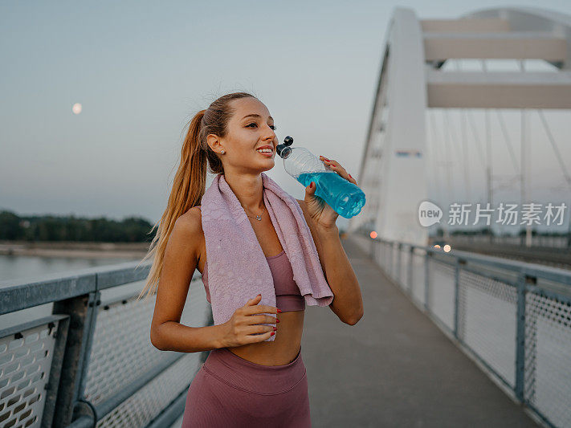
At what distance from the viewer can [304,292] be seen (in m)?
1.20

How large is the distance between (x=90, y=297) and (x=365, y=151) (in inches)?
2238

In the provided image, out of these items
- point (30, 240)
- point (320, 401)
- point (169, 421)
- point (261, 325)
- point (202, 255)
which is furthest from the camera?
point (30, 240)

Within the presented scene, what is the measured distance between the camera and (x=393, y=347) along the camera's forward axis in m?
4.41

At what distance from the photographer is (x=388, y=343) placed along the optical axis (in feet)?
14.9

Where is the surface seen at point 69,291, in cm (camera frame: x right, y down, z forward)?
(-75, 27, 148)

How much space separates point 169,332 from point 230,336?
21 cm

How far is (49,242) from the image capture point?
10.7m

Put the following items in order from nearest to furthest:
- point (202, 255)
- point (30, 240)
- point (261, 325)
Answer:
point (261, 325) → point (202, 255) → point (30, 240)

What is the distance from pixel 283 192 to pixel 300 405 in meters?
0.64

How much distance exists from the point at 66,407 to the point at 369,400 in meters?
2.16

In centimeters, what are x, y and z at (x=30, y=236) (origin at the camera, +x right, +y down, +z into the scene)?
(-446, 39, 741)

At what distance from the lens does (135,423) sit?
7.22ft

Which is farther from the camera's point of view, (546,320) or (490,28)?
(490,28)

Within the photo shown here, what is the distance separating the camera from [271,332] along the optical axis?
1023 millimetres

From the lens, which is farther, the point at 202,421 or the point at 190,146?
the point at 190,146

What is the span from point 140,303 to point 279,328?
120cm

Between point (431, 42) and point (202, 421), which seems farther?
point (431, 42)

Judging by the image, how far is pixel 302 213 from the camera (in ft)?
4.55

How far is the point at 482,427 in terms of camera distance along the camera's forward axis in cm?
270

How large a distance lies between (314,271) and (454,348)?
3.74 meters

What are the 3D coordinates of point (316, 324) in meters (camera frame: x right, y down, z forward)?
(0.39, 1.38, 5.39)

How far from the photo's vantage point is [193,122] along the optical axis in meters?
1.47
